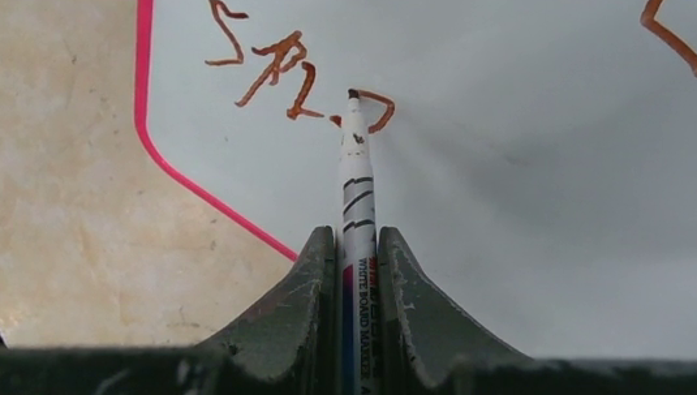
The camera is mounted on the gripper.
depth check: the surface at x=310, y=183 beyond the surface at x=91, y=287? Write 1 for yes and 0 for no.
0
closest to cam between the surface at x=597, y=157 and the surface at x=155, y=119?
the surface at x=597, y=157
So how far away from us is the surface at x=523, y=270 in this picture?
about 19.9 cm
If I'm looking through this camera, how far away is the surface at x=218, y=8?
about 18.7 cm
